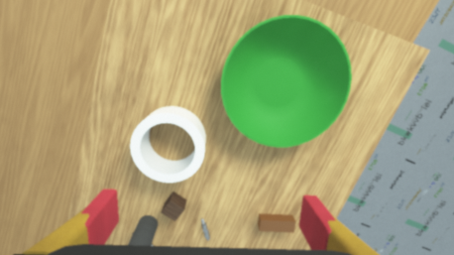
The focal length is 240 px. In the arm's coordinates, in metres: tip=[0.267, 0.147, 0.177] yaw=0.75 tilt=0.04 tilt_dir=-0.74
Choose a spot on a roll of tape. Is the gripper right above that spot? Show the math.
Roll of tape: pixel (163, 165)
Spot straight below the gripper: (213, 106)
Error right in the image ≈ -0.072 m
Error up in the image ≈ -0.089 m
Image right, in the arm's axes = (cos(yaw), sin(yaw)) = (cos(0.75), sin(0.75)) = (0.732, 0.682)
Image up, in the arm's axes = (-sin(yaw), cos(yaw)) = (-0.682, 0.732)
Move = error right × image right + error up × image up = -0.072 × (0.732, 0.682) + (-0.089) × (-0.682, 0.732) = (0.008, -0.114) m
Target = tip + move = (0.267, 0.147) + (0.008, -0.114) = (0.275, 0.033) m
Distance to move = √(0.008² + (-0.114)²) = 0.114 m
Lined up (within 0.02 m)? 0.114 ≥ 0.02, so no
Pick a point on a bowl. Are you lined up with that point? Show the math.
Bowl: pixel (285, 80)
Spot straight below the gripper: (213, 106)
Error right in the image ≈ 0.105 m
Error up in the image ≈ 0.043 m
Image right, in the arm's axes = (cos(yaw), sin(yaw)) = (cos(0.75), sin(0.75)) = (0.732, 0.682)
Image up, in the arm's axes = (-sin(yaw), cos(yaw)) = (-0.682, 0.732)
Move = error right × image right + error up × image up = 0.105 × (0.732, 0.682) + 0.043 × (-0.682, 0.732) = (0.048, 0.103) m
Target = tip + move = (0.267, 0.147) + (0.048, 0.103) = (0.315, 0.250) m
Distance to move = √(0.048² + 0.103²) = 0.114 m
Lined up (within 0.02 m)? 0.114 ≥ 0.02, so no
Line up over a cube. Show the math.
Cube: pixel (173, 206)
Spot straight below the gripper: (213, 106)
Error right in the image ≈ -0.055 m
Error up in the image ≈ -0.158 m
Image right, in the arm's axes = (cos(yaw), sin(yaw)) = (cos(0.75), sin(0.75)) = (0.732, 0.682)
Image up, in the arm's axes = (-sin(yaw), cos(yaw)) = (-0.682, 0.732)
Move = error right × image right + error up × image up = -0.055 × (0.732, 0.682) + (-0.158) × (-0.682, 0.732) = (0.067, -0.153) m
Target = tip + move = (0.267, 0.147) + (0.067, -0.153) = (0.334, -0.006) m
Distance to move = √(0.067² + (-0.153)²) = 0.167 m
Lined up to begin with (within 0.02 m)? 0.167 ≥ 0.02, so no
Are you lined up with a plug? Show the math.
Plug: pixel (205, 229)
Spot straight below the gripper: (213, 106)
Error right in the image ≈ -0.004 m
Error up in the image ≈ -0.213 m
Image right, in the arm's axes = (cos(yaw), sin(yaw)) = (cos(0.75), sin(0.75)) = (0.732, 0.682)
Image up, in the arm's axes = (-sin(yaw), cos(yaw)) = (-0.682, 0.732)
Move = error right × image right + error up × image up = -0.004 × (0.732, 0.682) + (-0.213) × (-0.682, 0.732) = (0.142, -0.159) m
Target = tip + move = (0.267, 0.147) + (0.142, -0.159) = (0.409, -0.012) m
Distance to move = √(0.142² + (-0.159)²) = 0.213 m
Lined up (within 0.02 m)? 0.213 ≥ 0.02, so no
